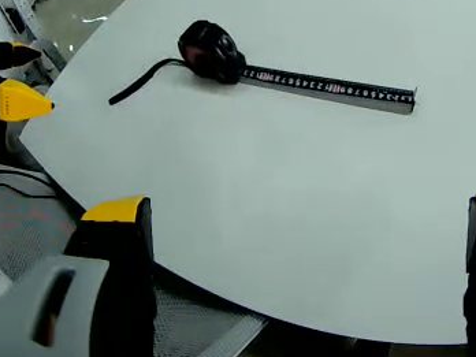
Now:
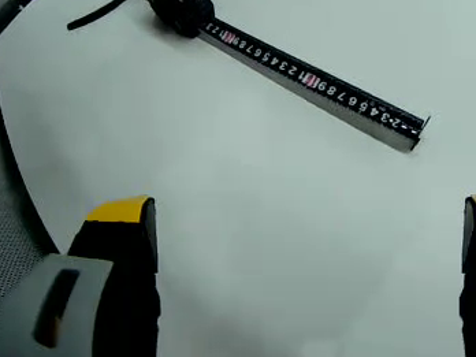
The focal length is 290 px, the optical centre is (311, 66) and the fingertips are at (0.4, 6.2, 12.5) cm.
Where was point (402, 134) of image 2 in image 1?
[403, 103]
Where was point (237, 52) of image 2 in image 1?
[274, 85]
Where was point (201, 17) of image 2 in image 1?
[239, 67]
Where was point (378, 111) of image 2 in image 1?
[383, 94]
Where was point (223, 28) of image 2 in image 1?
[258, 70]
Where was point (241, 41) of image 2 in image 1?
[275, 76]
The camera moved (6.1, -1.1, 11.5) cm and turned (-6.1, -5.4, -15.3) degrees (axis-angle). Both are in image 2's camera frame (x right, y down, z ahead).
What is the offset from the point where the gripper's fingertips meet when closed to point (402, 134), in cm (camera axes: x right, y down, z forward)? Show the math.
Match in image 1: (403, 103)
Lens distortion: small
Without the rotation = (403, 103) rotated by (6.1, 5.4, 15.3) degrees = (423, 100)
Disparity in y = 100 - 134 = -34 px
Pixels from centre = 100 - 66 = 34 px
Depth = (focal length · move down - pixels from centre · move ahead) / disparity = (290 · (-1.1) - 34 · 11.5) / (-34) = (-319 - 391) / (-34) = -710 / (-34) = 20.9 cm
Right of the camera ≈ 6.9 cm
Down from the camera ≈ 5.2 cm
Offset = (right, down, depth) - fingertips = (6.9, 5.2, 20.9) - (0.4, 6.2, 12.5) = (6.5, -1.0, 8.4) cm
Between the fingers? no
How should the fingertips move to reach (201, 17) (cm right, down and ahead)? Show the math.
Match in image 1: (239, 67)
Lens distortion: too large to triangulate
Depth by eye ≈ 28.7 cm
Right of the camera ≈ -11.6 cm
Down from the camera ≈ -5.2 cm
Offset = (right, down, depth) - fingertips = (-11.6, -5.2, 28.7) - (0.4, 6.2, 12.5) = (-12.0, -11.4, 16.2) cm
Between the fingers? no
